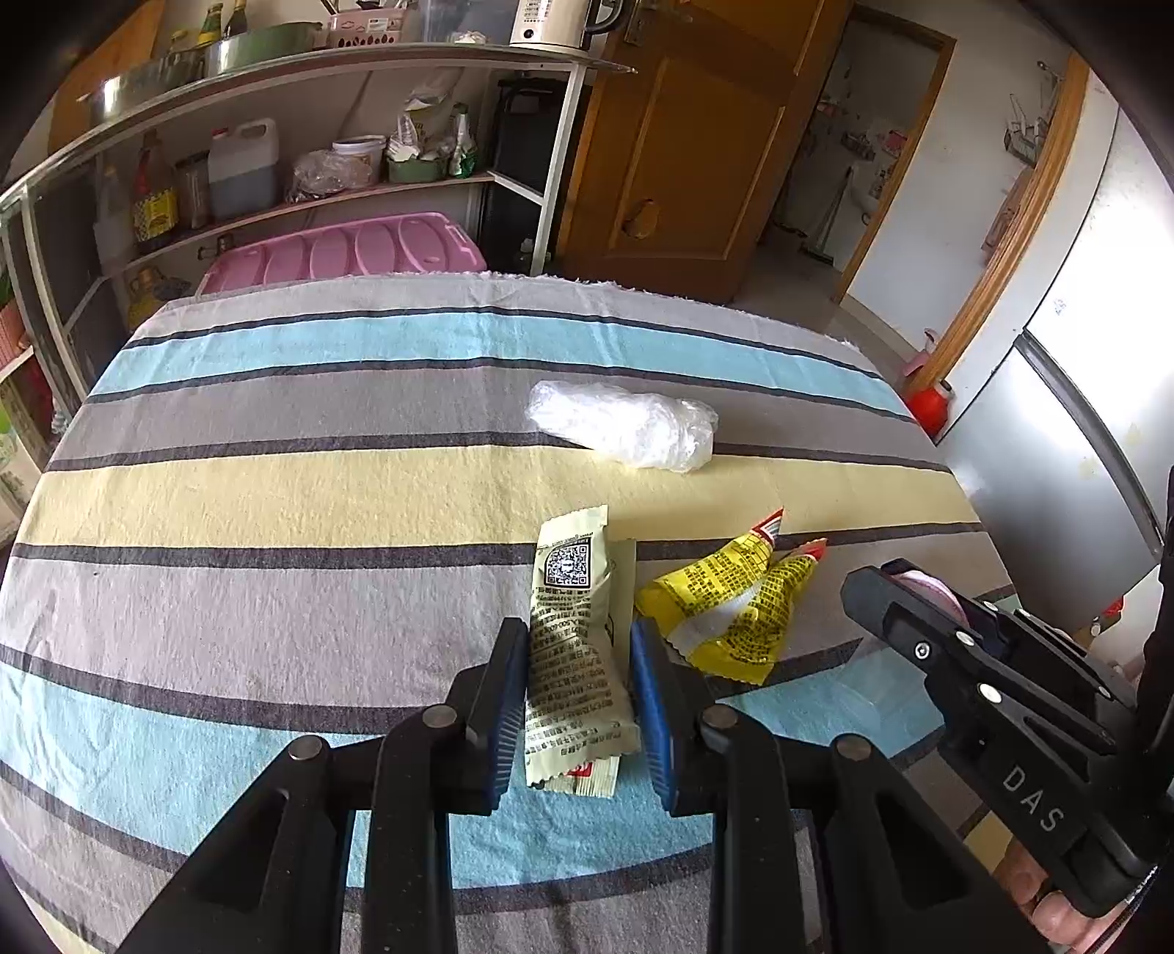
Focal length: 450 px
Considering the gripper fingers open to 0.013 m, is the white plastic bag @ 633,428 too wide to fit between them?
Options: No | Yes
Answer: Yes
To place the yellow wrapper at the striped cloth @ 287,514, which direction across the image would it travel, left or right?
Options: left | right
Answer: left
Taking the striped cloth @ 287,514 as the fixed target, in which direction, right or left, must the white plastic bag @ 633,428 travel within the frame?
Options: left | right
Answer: left
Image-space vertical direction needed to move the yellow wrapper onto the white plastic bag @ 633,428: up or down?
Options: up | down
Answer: up
